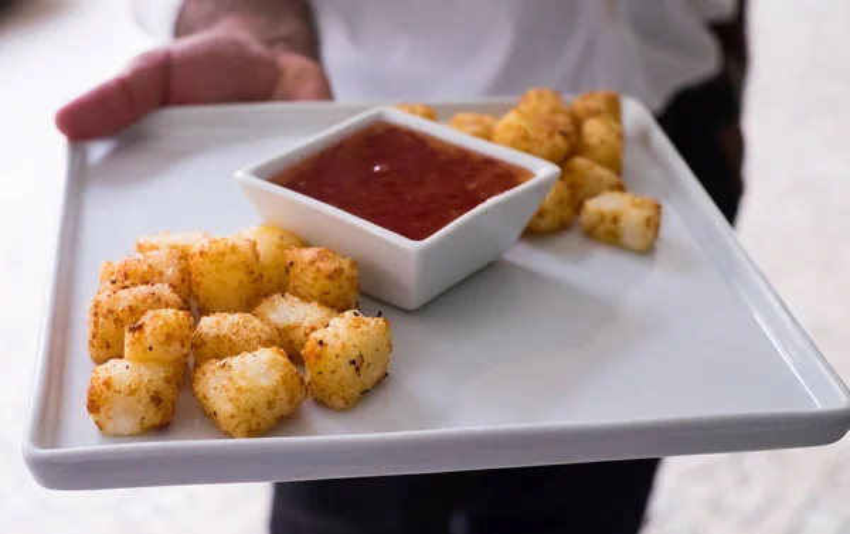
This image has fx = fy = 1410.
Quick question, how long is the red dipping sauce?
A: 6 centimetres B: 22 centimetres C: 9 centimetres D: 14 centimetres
C: 9 centimetres
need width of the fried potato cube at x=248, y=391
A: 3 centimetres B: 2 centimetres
A: 3 centimetres
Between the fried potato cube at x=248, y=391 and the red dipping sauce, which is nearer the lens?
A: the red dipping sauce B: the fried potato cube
B: the fried potato cube
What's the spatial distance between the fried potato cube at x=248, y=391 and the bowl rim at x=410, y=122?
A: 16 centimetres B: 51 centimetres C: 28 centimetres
A: 16 centimetres
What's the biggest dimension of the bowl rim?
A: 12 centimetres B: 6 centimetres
A: 12 centimetres
